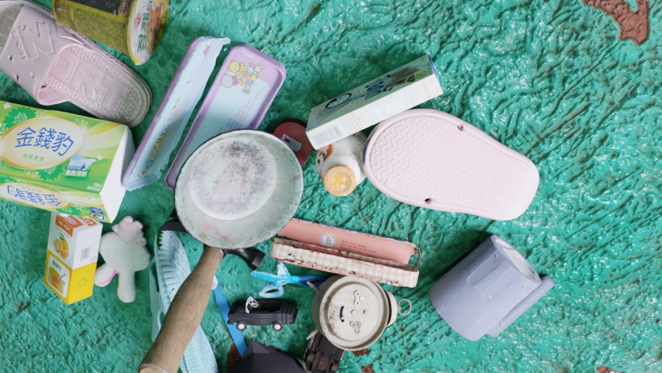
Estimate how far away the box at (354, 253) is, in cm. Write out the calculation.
Edge pixels: (273, 240), (418, 270)
Real span ≈ 18.3 cm
Apparent span = sqrt((418 - 273)^2 + (270 - 240)^2) = 148 px
Focal length ≈ 720 px
Distance = focal length * real span / apparent span = 720 * 18.3 / 148 = 89.0 cm
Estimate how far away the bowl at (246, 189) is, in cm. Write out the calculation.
Edge pixels: (174, 189), (303, 189)
Real span ≈ 15.4 cm
Apparent span = 303 - 174 = 129 px
Distance = focal length * real span / apparent span = 720 * 15.4 / 129 = 86.0 cm
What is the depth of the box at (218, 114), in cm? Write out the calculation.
Edge pixels: (246, 44), (169, 186)
Real span ≈ 19.3 cm
Apparent span = sqrt((246 - 169)^2 + (186 - 44)^2) = 162 px
Distance = focal length * real span / apparent span = 720 * 19.3 / 162 = 85.8 cm
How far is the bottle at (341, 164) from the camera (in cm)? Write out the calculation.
Edge pixels: (342, 138), (342, 196)
Real span ≈ 6.6 cm
Apparent span = 196 - 138 = 58 px
Distance = focal length * real span / apparent span = 720 * 6.6 / 58 = 81.9 cm
